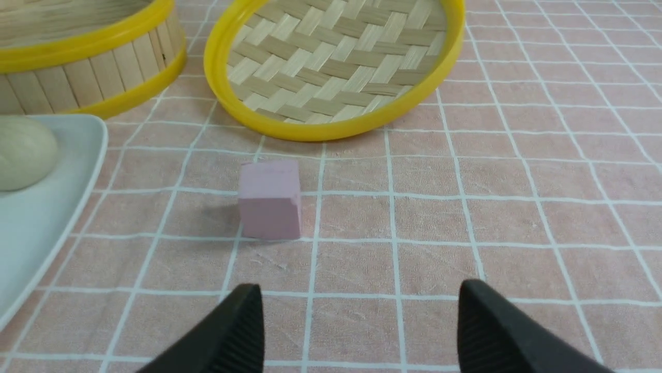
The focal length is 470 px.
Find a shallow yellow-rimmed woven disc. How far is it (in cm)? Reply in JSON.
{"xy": [334, 60], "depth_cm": 41.6}
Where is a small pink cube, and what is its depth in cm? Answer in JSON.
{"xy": [270, 184], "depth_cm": 27.2}
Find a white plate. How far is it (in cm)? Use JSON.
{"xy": [40, 209], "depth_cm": 29.8}
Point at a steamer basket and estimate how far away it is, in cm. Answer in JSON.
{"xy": [93, 52], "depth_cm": 35.4}
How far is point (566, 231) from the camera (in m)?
0.29
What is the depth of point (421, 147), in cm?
35.6
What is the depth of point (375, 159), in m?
0.34
